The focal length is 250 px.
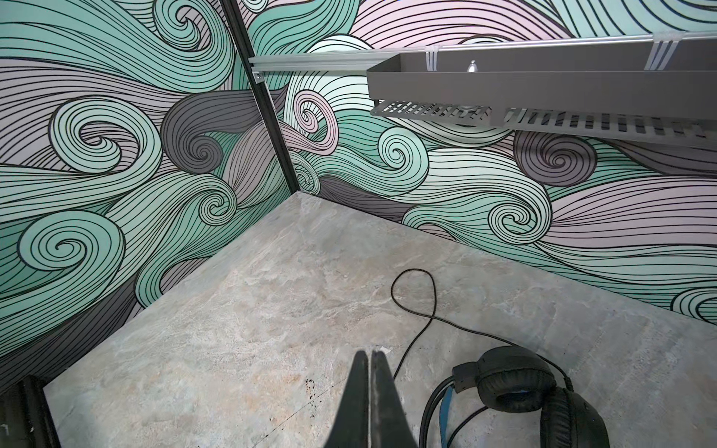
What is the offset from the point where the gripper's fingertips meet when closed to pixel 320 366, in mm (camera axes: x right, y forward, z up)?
(-86, 364, -198)

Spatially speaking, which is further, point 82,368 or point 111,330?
point 111,330

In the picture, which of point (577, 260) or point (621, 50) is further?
point (577, 260)

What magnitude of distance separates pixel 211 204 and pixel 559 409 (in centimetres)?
85.4

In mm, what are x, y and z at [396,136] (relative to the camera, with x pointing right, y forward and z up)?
(68, 604, 188)

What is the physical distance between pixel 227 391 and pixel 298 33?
2.355 ft

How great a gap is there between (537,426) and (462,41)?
566mm

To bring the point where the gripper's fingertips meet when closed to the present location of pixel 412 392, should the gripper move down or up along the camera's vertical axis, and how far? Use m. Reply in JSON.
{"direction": "down", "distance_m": 0.212}

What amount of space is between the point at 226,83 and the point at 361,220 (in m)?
0.516

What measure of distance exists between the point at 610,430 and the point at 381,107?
540 mm

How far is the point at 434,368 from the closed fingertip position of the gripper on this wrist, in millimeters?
403

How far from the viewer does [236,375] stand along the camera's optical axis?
46.7 centimetres

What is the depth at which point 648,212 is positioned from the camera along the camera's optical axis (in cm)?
40.7

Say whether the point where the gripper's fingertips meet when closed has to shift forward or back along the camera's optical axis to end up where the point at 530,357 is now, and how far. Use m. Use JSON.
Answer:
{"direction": "forward", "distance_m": 0.244}

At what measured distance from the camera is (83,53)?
479mm

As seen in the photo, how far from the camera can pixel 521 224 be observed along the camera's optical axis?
543mm

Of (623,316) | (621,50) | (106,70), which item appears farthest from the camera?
(106,70)

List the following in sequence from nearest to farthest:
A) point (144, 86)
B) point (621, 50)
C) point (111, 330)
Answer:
point (621, 50), point (144, 86), point (111, 330)

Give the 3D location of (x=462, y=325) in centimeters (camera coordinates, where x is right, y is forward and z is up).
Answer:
(17.7, 47.9, -18.7)

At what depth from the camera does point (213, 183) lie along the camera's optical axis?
2.395 feet

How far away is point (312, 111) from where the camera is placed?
71.0cm

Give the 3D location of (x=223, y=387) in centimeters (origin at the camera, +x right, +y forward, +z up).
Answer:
(-26.4, 45.6, -28.3)

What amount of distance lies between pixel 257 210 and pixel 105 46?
491 millimetres

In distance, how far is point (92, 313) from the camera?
22.87 inches

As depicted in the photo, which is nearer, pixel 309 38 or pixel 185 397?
pixel 185 397

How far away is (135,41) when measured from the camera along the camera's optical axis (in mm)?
530

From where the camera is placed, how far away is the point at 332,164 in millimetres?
785
